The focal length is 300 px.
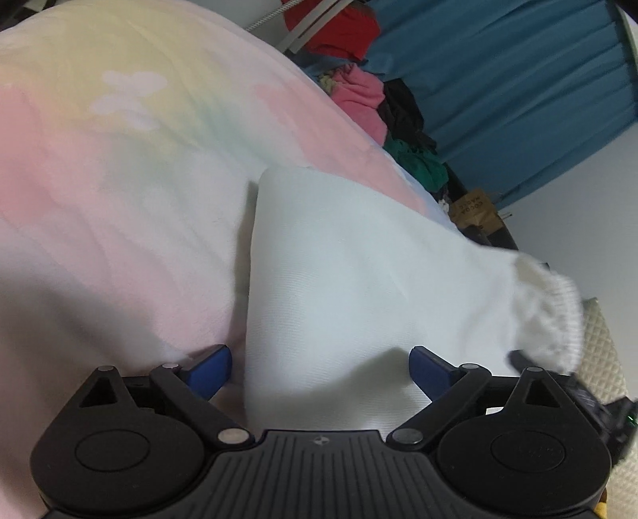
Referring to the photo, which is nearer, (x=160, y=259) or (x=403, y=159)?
(x=160, y=259)

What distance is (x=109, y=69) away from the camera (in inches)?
6.26

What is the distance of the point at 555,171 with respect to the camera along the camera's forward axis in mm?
1703

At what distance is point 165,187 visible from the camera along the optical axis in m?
0.172

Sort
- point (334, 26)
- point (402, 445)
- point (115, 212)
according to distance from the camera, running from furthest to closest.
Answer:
point (334, 26) > point (115, 212) > point (402, 445)

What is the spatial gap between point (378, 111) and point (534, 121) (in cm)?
119.7

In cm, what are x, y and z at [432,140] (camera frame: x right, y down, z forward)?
(55.0, -69.3, 136.1)

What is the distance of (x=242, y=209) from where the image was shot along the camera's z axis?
0.706ft

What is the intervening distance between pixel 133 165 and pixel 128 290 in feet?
0.292

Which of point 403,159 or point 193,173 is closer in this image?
point 193,173

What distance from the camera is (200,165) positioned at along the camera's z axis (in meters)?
0.202

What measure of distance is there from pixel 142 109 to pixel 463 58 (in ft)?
5.838

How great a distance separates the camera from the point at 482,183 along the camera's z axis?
1.948 meters

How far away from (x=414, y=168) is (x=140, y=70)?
3.987 feet

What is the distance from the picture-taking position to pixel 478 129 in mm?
1600

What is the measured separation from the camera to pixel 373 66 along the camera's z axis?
50.27 inches

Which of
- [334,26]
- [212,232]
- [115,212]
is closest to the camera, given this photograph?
[115,212]

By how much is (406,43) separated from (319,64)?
0.521 m

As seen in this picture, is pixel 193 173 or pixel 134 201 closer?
pixel 134 201

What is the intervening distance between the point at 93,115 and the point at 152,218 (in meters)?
0.103

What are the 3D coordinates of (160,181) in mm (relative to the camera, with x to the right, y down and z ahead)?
(-110, -62, 170)

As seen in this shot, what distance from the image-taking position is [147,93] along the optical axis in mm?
185

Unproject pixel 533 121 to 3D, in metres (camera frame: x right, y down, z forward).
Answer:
(1.407, -1.044, 1.456)
